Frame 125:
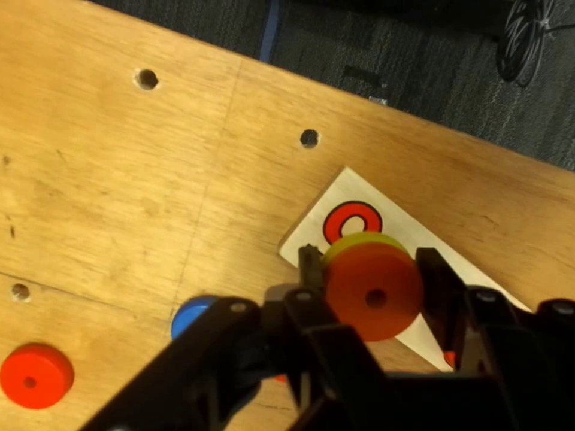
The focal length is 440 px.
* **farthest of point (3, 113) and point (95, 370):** point (95, 370)
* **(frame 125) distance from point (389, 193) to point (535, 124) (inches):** 40.2
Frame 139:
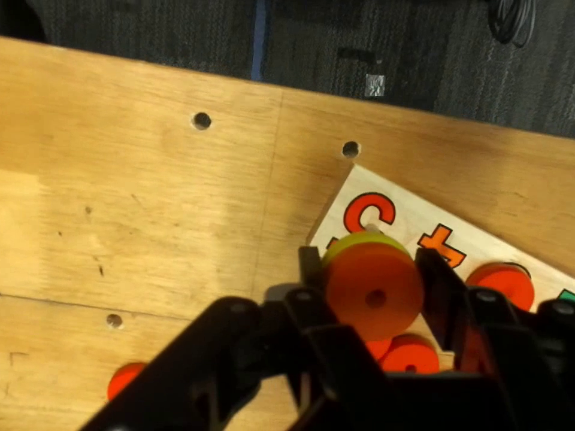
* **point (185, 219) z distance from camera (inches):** 9.7
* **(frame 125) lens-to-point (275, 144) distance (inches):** 8.3
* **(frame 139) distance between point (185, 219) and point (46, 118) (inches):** 3.4
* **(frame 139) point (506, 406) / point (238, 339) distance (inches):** 2.3
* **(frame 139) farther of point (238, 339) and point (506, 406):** point (238, 339)
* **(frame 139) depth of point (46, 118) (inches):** 9.0
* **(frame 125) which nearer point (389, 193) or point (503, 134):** point (389, 193)
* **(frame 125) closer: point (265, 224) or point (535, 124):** point (265, 224)
